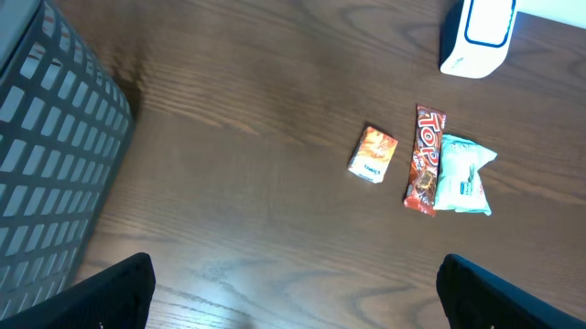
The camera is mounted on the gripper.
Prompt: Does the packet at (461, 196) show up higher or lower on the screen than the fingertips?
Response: Higher.

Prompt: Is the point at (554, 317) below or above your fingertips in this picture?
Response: Below.

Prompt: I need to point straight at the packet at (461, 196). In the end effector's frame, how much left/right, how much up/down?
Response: 25.3 centimeters right, 17.0 centimeters down.

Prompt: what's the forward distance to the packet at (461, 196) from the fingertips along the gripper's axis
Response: 31.2 centimeters.

